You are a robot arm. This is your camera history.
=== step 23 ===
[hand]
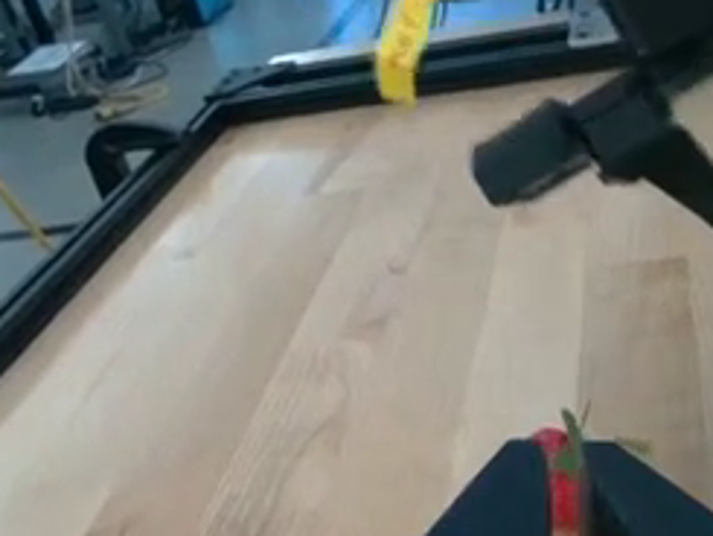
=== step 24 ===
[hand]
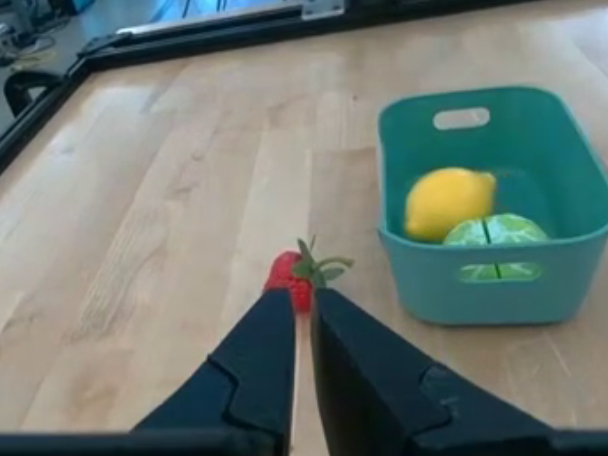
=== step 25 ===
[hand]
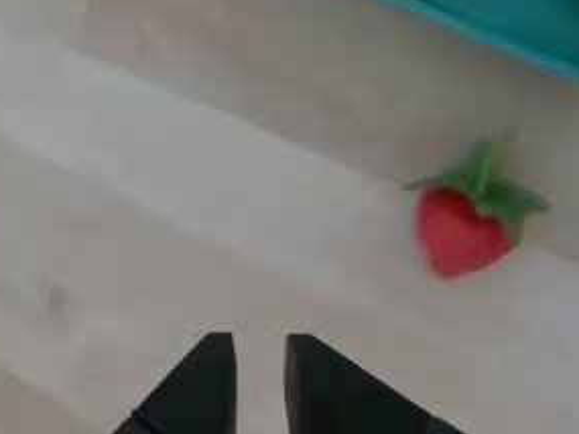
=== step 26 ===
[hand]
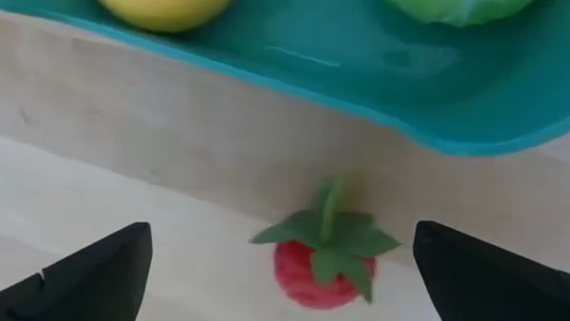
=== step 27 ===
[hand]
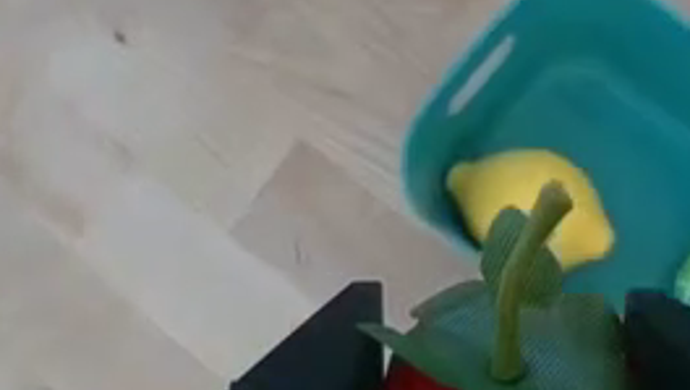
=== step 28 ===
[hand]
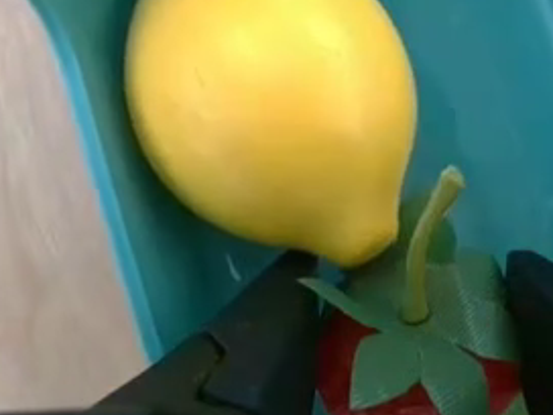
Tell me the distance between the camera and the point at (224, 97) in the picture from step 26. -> 13.9 cm
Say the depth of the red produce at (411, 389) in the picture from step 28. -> 8.9 cm
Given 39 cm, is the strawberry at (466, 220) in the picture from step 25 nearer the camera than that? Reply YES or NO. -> YES
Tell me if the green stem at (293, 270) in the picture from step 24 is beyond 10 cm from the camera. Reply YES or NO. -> YES
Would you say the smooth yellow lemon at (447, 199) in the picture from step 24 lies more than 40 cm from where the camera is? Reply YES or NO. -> NO
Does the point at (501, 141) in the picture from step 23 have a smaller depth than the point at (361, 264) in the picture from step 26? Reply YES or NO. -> NO
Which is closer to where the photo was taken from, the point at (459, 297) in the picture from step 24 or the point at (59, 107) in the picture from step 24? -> the point at (459, 297) in the picture from step 24
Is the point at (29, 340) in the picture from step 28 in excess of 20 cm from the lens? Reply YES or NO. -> NO
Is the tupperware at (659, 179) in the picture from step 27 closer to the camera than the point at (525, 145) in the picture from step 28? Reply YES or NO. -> NO
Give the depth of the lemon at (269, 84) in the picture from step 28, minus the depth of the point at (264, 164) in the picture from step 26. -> -5.8 cm
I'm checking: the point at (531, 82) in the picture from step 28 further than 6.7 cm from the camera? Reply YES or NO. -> YES
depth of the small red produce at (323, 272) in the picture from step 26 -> 10.8 cm
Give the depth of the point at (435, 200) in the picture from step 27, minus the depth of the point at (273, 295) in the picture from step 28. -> 20.3 cm
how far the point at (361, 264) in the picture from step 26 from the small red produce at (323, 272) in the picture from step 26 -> 1.2 cm
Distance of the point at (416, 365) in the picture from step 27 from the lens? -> 9.3 cm
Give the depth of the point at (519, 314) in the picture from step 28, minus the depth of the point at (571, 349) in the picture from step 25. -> -13.1 cm
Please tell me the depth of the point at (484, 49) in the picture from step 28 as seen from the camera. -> 12.3 cm
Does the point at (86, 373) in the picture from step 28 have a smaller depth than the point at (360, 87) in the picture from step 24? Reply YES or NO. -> YES
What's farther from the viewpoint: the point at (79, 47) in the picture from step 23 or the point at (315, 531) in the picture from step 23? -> the point at (79, 47) in the picture from step 23
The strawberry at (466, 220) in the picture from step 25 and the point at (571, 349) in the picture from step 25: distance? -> 6.4 cm
